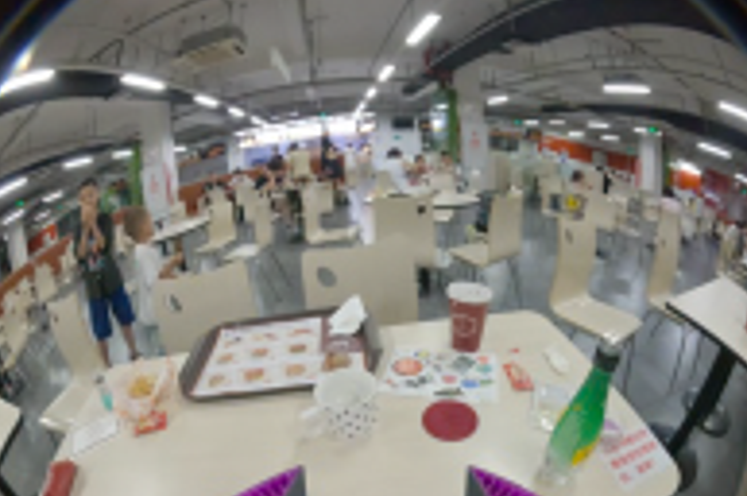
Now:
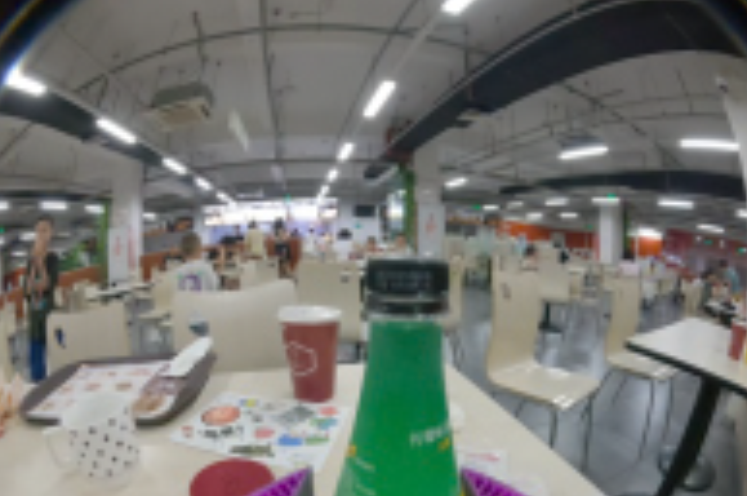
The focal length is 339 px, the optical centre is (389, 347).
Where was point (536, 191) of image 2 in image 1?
[578, 112]
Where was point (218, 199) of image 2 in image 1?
[252, 123]
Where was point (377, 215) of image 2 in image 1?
[416, 126]
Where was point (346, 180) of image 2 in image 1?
[383, 95]
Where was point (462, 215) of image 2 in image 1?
[503, 128]
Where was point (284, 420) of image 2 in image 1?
[456, 367]
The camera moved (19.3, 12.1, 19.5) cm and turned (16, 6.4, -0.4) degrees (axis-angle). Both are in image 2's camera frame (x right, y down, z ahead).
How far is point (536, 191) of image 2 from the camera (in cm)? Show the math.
Match in image 1: (578, 112)
Lens distortion: too large to triangulate
Depth by eye ≈ 715.7 cm
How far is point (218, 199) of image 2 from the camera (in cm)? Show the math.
Match in image 1: (252, 123)
Lens distortion: too large to triangulate
Depth by eye ≈ 708.2 cm
